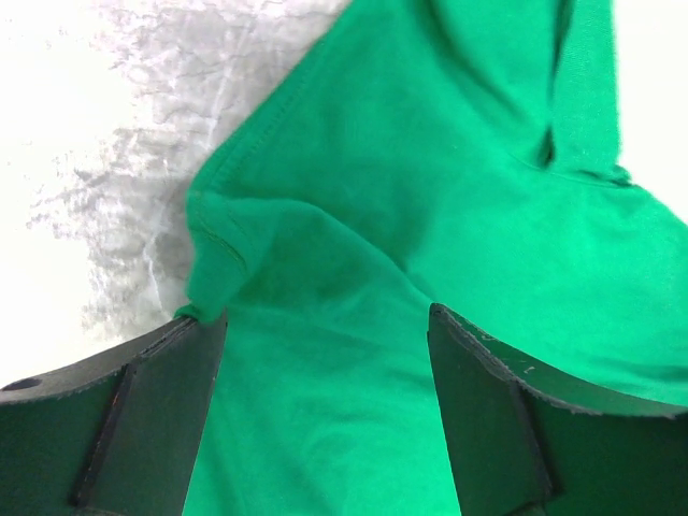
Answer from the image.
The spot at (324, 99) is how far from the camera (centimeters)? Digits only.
16.5
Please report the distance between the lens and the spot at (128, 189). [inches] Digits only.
5.8
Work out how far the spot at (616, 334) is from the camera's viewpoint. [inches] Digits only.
11.8
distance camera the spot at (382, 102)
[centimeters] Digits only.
17.3
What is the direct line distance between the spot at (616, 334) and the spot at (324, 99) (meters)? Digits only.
0.270
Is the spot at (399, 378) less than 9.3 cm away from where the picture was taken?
No
